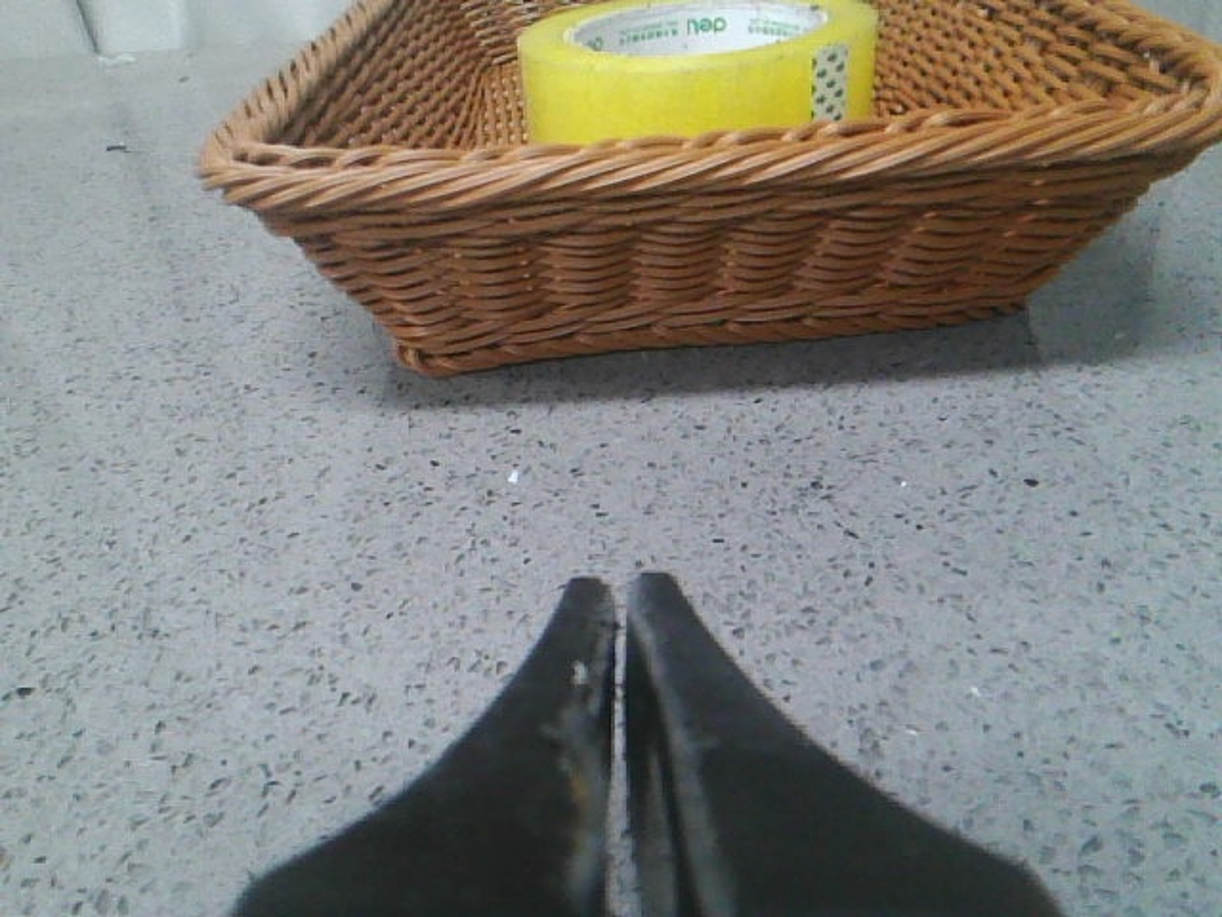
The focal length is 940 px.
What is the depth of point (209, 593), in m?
0.198
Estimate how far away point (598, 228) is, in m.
0.212
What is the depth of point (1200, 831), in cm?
14.0
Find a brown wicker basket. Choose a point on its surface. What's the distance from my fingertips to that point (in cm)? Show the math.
Where the fingertips would meet: pixel (609, 687), depth ≈ 11.6 cm
Brown wicker basket: pixel (1028, 115), depth ≈ 19.9 cm
Ahead = object depth − fingertip depth = 19.9 − 11.6 = 8.3 cm
Right of the fingertips ≈ 8.7 cm
Down from the fingertips ≈ -9.7 cm
Total distance = √(ahead² + right² + down²) = √(8.3² + 8.7² + (-9.7)²) = 15.4 cm
